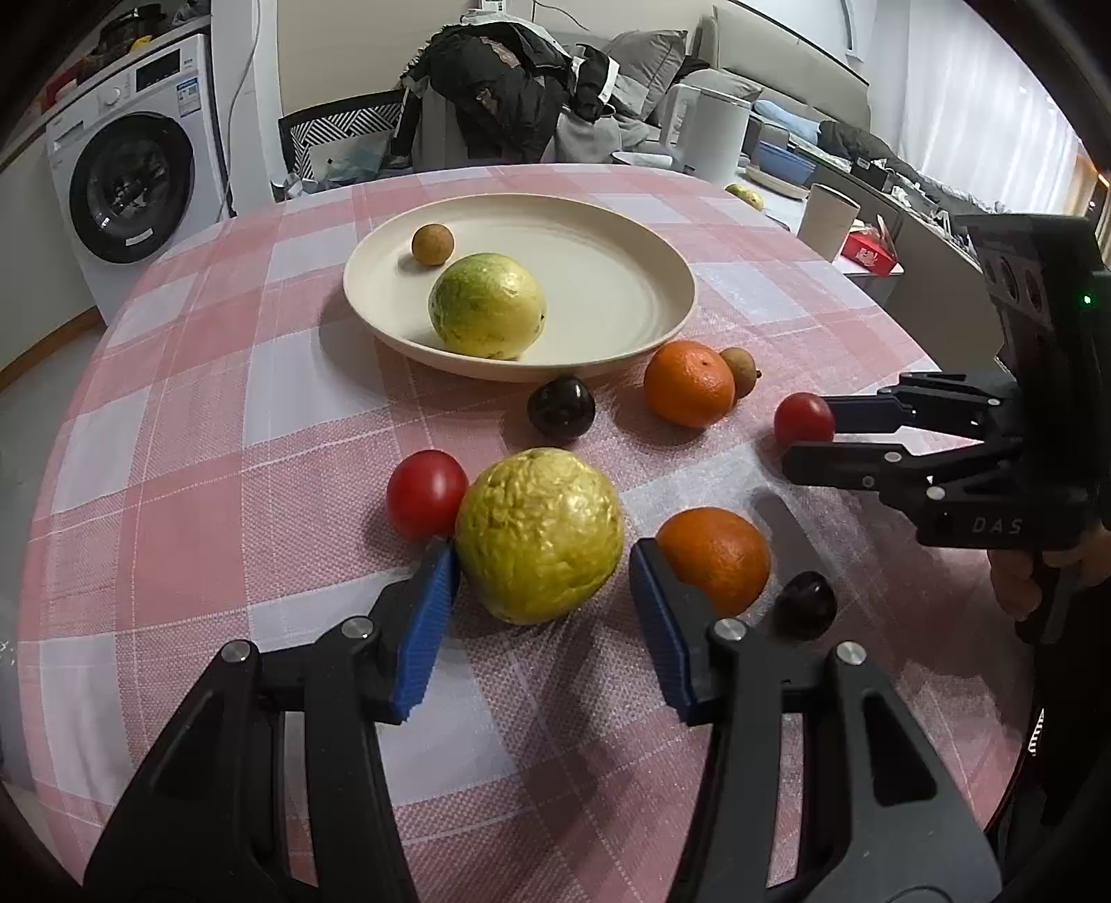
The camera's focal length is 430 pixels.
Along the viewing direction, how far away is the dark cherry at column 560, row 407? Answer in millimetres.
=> 164 mm.
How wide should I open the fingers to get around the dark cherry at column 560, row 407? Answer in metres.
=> 0.026 m.
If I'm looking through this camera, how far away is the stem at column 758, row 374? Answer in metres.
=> 0.197 m.
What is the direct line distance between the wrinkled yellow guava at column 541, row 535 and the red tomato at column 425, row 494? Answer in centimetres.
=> 4.5 cm.
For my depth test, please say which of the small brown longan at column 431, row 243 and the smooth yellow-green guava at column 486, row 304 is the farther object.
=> The small brown longan.
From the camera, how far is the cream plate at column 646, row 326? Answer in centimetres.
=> 22.7 cm.
